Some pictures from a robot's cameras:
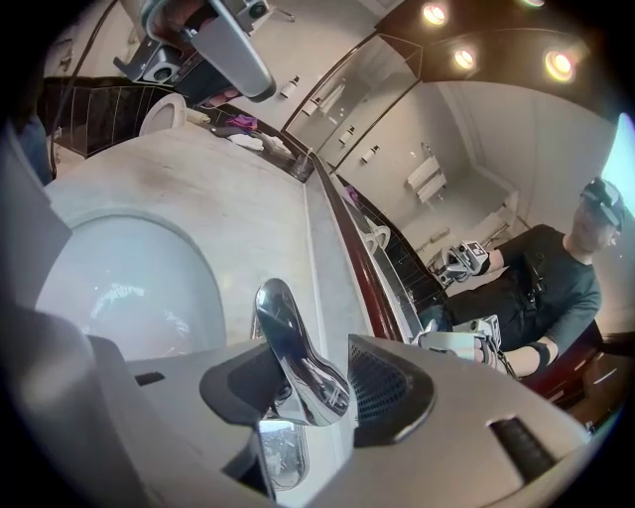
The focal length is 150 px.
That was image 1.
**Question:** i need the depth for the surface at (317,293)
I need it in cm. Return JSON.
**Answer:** {"estimate_cm": 29.4}

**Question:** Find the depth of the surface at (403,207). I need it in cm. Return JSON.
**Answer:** {"estimate_cm": 146.4}

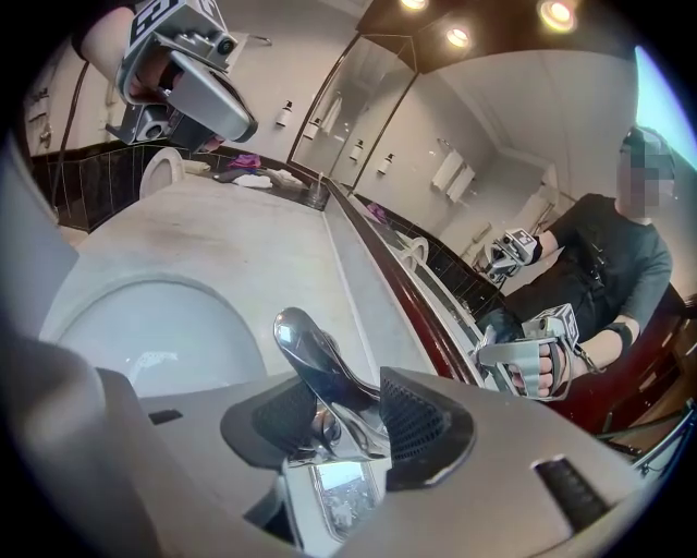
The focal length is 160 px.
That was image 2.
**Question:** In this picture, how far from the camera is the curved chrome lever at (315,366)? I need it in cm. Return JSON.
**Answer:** {"estimate_cm": 9.6}

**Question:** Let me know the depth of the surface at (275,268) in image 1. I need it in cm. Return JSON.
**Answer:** {"estimate_cm": 27.5}

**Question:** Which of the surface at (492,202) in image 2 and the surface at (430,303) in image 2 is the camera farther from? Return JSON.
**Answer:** {"estimate": "surface at (492,202) in image 2"}

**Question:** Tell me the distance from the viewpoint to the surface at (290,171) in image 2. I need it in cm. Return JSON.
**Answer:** {"estimate_cm": 88.1}

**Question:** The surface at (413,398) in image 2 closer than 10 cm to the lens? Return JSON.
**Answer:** {"estimate": true}

